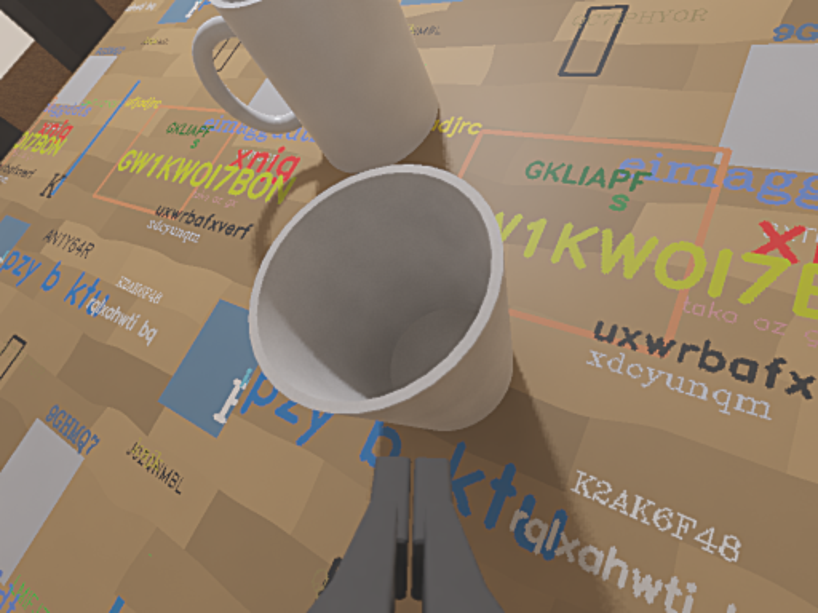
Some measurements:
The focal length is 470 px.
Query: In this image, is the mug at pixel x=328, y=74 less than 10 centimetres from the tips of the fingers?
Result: No
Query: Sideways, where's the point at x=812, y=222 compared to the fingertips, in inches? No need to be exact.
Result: Right by 6 inches
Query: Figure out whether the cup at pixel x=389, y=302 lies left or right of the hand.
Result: Left
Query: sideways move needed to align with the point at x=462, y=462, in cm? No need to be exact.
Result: Right by 2 centimetres
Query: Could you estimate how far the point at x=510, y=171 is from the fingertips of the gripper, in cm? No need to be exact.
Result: 18 centimetres
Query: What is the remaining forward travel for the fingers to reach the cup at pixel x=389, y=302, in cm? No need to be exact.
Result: 10 centimetres
